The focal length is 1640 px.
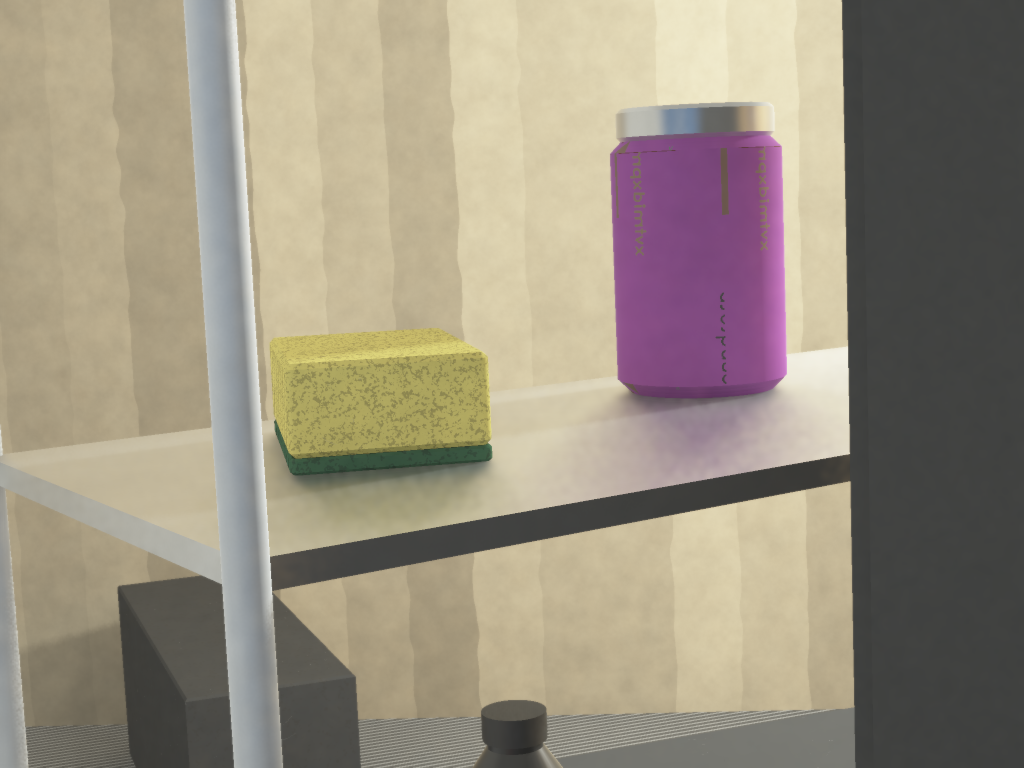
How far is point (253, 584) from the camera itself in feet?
1.475

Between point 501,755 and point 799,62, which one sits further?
point 799,62

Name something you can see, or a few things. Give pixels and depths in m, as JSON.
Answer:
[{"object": "jar", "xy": [698, 250], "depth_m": 0.727}]

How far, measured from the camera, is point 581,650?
3522 millimetres

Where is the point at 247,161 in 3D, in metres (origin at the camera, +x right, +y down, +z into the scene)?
(-0.553, -0.465, 3.434)

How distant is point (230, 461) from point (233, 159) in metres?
0.081

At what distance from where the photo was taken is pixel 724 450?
60.1 cm

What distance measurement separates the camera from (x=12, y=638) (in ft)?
2.192

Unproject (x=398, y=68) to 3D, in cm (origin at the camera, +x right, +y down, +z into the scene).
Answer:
(-23.4, -65.1, 339.1)

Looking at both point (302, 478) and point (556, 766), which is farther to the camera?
point (556, 766)

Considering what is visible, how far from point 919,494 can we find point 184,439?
0.400 metres

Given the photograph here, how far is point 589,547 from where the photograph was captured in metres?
3.493

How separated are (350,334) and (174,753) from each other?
2.219 meters

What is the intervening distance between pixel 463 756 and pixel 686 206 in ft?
8.938

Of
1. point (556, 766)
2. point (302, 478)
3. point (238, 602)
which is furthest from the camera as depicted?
point (556, 766)

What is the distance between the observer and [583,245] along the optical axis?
341.3cm

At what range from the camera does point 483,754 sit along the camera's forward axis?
74.9 centimetres

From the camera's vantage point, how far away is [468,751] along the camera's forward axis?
3342 mm
